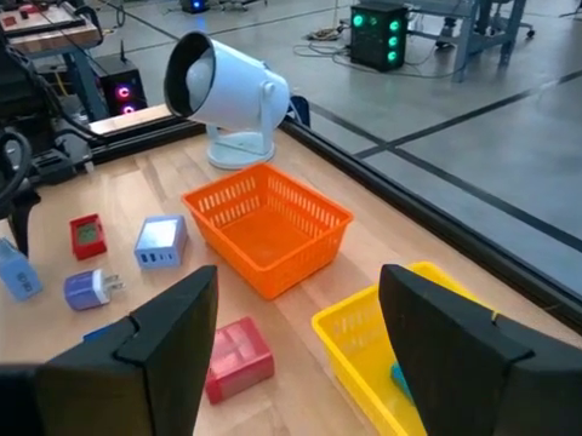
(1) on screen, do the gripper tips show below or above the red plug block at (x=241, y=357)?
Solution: Above
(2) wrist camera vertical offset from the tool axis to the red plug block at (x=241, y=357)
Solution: Down 5.9 inches
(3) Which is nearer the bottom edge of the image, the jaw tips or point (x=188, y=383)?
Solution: Point (x=188, y=383)
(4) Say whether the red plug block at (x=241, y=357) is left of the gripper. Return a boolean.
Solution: True
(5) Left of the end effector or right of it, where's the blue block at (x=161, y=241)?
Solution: Left
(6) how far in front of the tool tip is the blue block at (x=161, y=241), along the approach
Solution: 11.1 inches
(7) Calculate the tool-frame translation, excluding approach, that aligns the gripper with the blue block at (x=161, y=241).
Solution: Left 4.8 inches / down 4.5 inches
